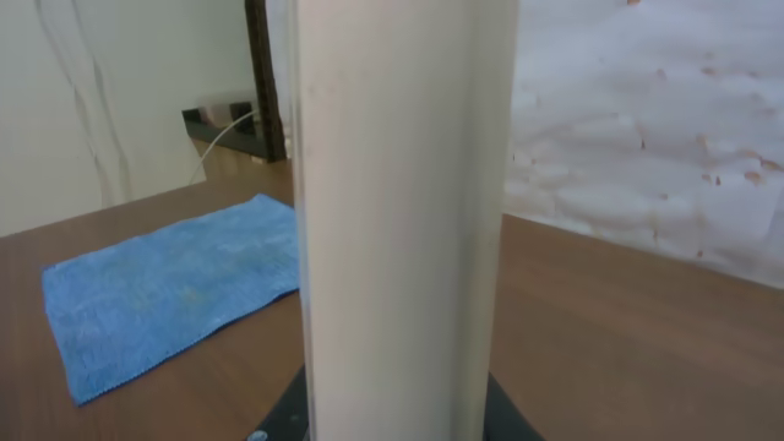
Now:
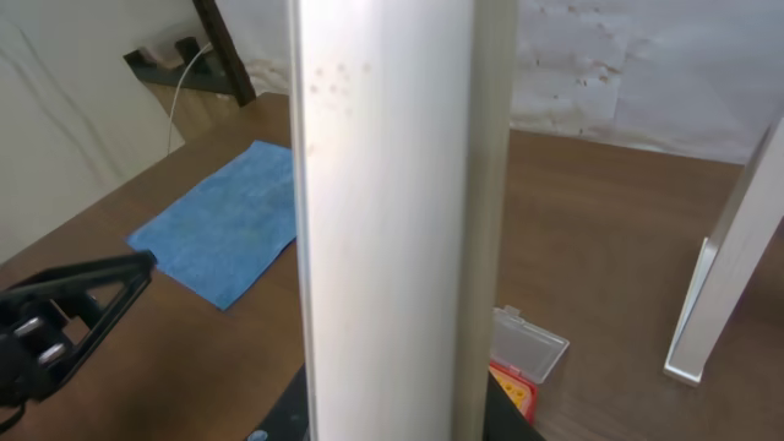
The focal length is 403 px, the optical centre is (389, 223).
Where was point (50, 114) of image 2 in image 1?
[91, 146]
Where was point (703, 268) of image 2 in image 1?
out of view
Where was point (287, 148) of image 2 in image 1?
[290, 205]
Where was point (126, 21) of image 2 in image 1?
[197, 81]
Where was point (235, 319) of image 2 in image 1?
[86, 424]
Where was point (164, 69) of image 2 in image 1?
[213, 127]
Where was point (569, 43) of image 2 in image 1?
[697, 121]
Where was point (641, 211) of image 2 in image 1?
out of view
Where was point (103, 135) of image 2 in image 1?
[134, 177]
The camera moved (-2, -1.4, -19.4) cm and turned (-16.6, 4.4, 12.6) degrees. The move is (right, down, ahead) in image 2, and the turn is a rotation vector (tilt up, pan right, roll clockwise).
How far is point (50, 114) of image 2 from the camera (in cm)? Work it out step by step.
Match in image 1: (91, 146)
Lens distortion: small
Corrected for the turn = (91, 146) rotated by (16.6, -4.4, -12.6) degrees = (-13, 90)
Disparity in x = -13 - 50 = -63 px
Pixels from centre = -13 - 389 = -402 px
Depth = (focal length * move right - pixels from centre * move ahead) / disparity = (403 * (-2) - (-402) * (-19.4)) / (-63) = (-806 - 7798.8) / (-63) = -8604.8 / (-63) = 136.6 cm
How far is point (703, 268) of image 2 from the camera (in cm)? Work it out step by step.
Match in image 1: out of view, so can't triangulate
Depth: about 39.3 cm
